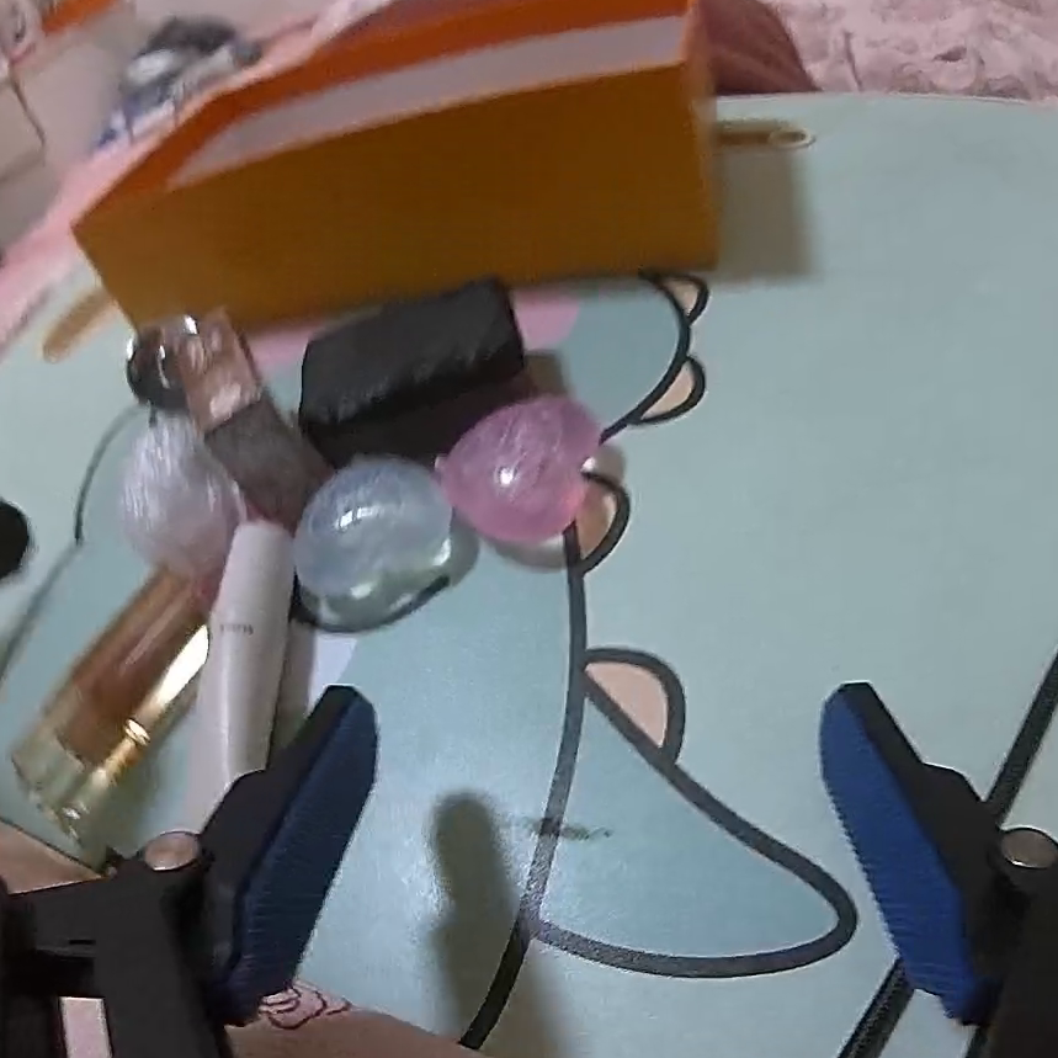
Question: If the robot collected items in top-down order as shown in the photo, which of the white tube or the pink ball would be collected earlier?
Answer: The pink ball.

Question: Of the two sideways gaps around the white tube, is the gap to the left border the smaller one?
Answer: Yes.

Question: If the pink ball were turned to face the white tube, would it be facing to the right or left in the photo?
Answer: Left.

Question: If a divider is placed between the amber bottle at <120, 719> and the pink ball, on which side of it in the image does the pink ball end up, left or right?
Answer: Right.

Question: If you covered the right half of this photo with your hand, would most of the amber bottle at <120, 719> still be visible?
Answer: Yes.

